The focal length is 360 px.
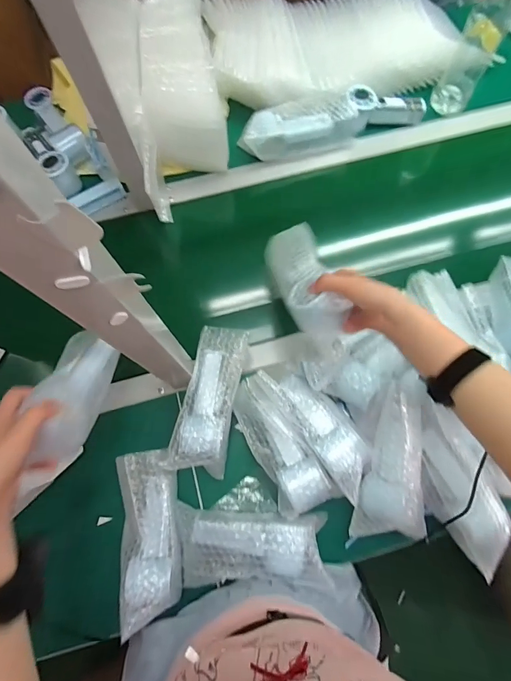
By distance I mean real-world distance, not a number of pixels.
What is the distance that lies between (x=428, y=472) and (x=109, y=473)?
1.506 ft

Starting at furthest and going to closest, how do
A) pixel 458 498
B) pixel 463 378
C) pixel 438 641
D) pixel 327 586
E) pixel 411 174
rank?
pixel 438 641 → pixel 411 174 → pixel 458 498 → pixel 327 586 → pixel 463 378

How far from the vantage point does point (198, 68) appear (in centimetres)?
58.9

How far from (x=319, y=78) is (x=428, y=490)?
0.706 m

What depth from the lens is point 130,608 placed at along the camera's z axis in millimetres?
429

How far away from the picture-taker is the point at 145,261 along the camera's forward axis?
76.1cm

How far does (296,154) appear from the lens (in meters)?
0.677

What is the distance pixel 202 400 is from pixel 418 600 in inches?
43.30

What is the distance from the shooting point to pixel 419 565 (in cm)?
112.4

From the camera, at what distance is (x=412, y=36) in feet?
2.251

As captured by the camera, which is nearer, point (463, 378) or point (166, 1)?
point (463, 378)

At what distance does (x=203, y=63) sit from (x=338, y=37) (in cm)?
27.2

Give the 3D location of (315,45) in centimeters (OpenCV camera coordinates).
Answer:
(10.9, -53.9, 65.6)

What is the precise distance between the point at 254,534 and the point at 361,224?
974 millimetres

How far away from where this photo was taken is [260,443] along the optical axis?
0.511 meters

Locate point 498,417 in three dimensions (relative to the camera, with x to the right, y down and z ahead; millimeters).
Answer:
(213, 67, 314)

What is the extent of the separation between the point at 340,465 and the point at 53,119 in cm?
79.6

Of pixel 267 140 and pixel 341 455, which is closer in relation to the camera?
pixel 341 455

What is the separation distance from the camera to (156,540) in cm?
46.9

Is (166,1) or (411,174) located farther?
(411,174)

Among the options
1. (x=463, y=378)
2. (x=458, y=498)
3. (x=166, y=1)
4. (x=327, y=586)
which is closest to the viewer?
(x=463, y=378)

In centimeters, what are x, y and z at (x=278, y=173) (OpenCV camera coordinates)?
(4.5, -32.3, 69.5)

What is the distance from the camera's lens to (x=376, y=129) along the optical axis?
70.7cm
